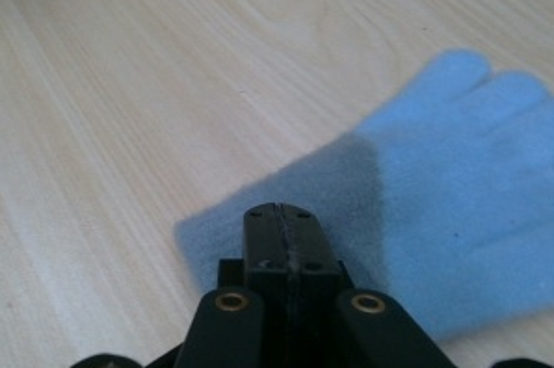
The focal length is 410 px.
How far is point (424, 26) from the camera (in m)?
0.156
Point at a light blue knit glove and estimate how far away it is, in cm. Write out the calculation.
Pixel: (458, 196)
Opposite edges: (356, 129), (482, 324)
Size in the image = √((482 − 356)² + (324 − 129)²) = 232 px
Real size ≈ 7.1 cm
Distance = focal length × real size / size in the image = 410 × 7.1 / 232 = 12.5 cm
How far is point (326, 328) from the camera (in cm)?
7.4
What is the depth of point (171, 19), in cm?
17.0
